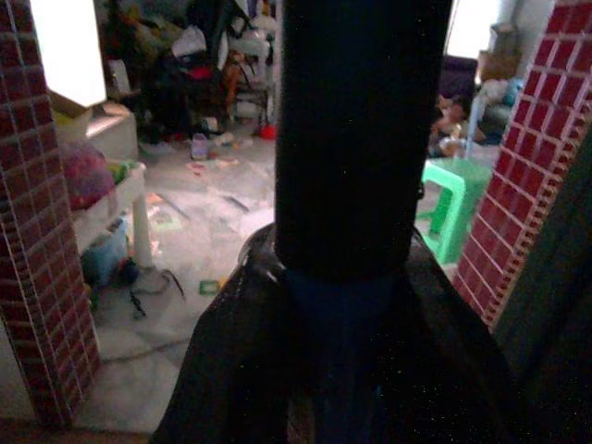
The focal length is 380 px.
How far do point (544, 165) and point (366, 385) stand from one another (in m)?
0.702

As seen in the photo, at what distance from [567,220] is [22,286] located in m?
0.960

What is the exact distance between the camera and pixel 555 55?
63.4 cm

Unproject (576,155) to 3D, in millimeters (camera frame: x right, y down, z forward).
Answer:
(445, -102, 598)

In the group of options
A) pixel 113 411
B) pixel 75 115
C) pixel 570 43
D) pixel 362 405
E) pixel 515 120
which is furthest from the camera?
pixel 75 115

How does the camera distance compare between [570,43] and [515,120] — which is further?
[515,120]

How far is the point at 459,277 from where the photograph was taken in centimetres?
90.4

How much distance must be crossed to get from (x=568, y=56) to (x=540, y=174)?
0.188 meters

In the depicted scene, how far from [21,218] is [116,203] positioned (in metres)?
0.428

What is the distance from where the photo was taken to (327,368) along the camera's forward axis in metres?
0.072

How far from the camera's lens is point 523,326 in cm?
77.4

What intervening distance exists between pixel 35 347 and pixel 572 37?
110.8cm

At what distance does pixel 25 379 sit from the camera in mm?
802

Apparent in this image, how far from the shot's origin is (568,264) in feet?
2.167

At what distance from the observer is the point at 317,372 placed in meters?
0.073

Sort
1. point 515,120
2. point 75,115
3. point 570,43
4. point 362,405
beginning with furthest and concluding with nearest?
point 75,115
point 515,120
point 570,43
point 362,405

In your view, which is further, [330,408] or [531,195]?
[531,195]

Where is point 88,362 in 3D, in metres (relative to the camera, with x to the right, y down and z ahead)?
(-0.516, 0.354, 0.943)

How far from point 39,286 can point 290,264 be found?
818mm

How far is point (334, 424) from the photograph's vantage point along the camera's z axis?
0.076 meters

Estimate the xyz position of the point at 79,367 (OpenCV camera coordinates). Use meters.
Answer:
(-0.516, 0.352, 0.903)

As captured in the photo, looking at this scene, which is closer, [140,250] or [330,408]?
[330,408]

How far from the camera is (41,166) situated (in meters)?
0.690
